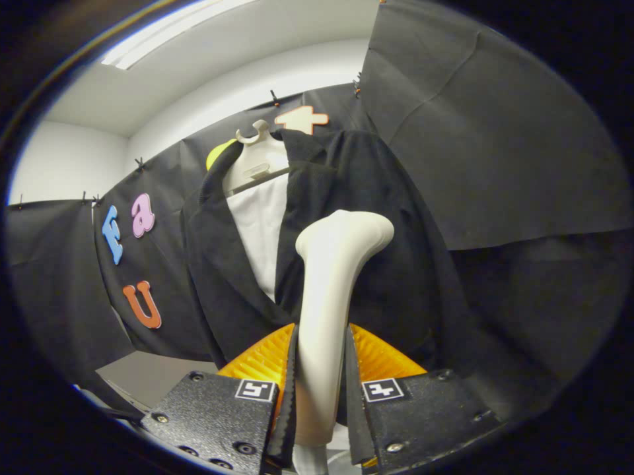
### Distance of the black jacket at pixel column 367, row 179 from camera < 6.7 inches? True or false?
False.

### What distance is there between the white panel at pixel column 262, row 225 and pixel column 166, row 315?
My estimate is 38.5 inches.

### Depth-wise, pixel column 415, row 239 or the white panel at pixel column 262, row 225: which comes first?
Pixel column 415, row 239, it seems.

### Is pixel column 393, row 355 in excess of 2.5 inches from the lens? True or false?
True.

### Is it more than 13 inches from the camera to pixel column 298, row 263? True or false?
False.

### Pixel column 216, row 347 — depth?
Depth: 12.9 inches.

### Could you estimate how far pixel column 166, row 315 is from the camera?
About 31.4 inches from the camera.

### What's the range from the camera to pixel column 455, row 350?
8.6 inches, roughly.

